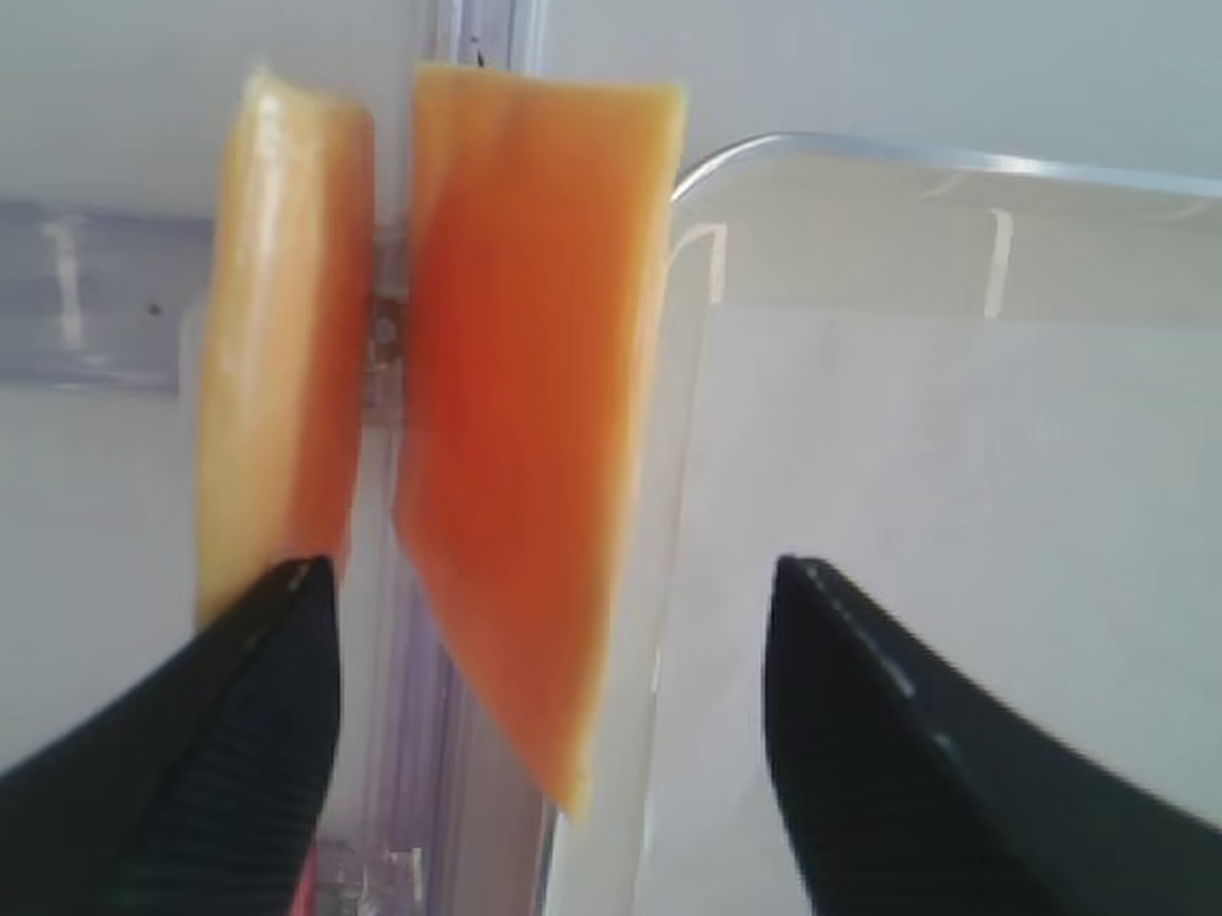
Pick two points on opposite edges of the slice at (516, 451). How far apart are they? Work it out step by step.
Physical span ≈ 8.6 cm
Edges: (492, 713), (551, 83)
Apparent span = √((551 - 492)² + (713 - 83)²) = 633 px
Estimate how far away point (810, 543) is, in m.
0.222
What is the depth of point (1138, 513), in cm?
22.5
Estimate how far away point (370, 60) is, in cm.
18.8
